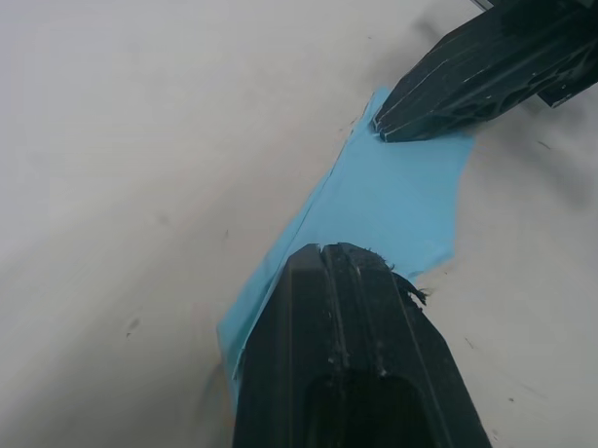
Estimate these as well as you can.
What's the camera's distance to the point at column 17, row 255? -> roughly 8.7 cm
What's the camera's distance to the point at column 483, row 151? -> roughly 13.3 cm
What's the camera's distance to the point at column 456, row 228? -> roughly 11.6 cm
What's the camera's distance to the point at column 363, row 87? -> roughly 14.0 cm
